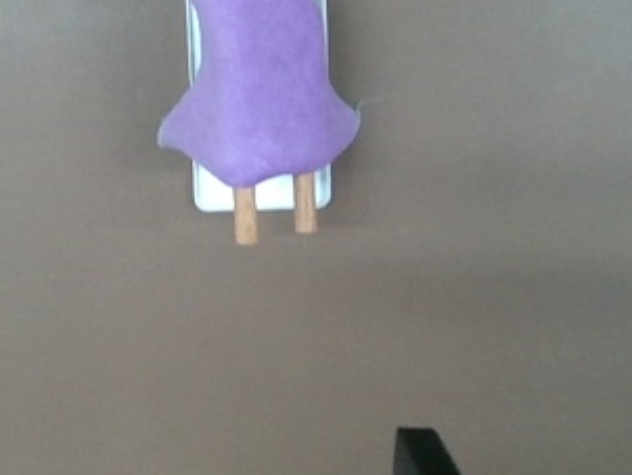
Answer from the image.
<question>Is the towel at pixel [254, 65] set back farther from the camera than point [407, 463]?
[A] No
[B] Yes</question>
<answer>[B] Yes</answer>
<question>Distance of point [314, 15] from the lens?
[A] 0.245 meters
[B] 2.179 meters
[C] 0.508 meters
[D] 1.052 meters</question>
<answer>[C] 0.508 meters</answer>
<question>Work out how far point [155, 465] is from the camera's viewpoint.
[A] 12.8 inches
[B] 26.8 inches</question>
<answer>[B] 26.8 inches</answer>
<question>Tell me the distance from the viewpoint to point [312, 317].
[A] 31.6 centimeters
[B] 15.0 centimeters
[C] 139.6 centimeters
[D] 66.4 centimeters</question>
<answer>[D] 66.4 centimeters</answer>
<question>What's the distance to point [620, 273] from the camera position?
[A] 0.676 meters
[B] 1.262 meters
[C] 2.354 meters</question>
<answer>[A] 0.676 meters</answer>
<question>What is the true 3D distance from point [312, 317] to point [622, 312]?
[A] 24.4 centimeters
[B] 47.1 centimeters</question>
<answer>[A] 24.4 centimeters</answer>
